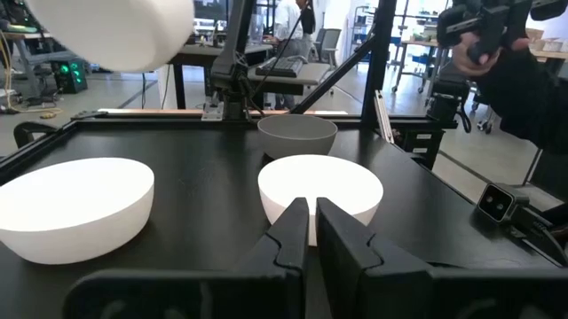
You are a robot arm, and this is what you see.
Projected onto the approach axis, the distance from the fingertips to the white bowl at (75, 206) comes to 22.6 cm.
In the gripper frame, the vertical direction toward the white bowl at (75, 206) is down.
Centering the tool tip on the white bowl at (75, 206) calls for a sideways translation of 28.1 cm left.
